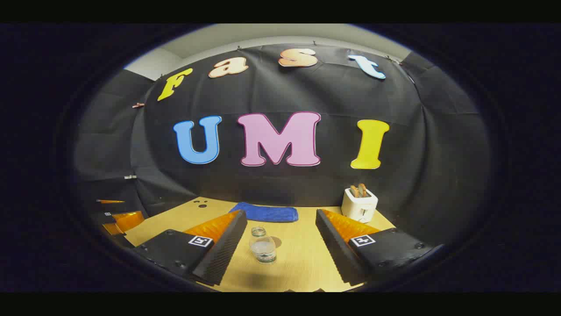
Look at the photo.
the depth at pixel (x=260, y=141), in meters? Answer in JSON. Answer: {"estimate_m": 0.648}
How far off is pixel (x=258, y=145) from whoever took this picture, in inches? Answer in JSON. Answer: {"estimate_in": 25.9}
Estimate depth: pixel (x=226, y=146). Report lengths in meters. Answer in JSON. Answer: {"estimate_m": 0.687}
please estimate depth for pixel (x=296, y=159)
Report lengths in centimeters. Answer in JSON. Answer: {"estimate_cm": 65.5}
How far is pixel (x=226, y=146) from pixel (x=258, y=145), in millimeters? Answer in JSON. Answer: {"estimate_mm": 171}
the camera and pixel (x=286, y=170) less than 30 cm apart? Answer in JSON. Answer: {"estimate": false}
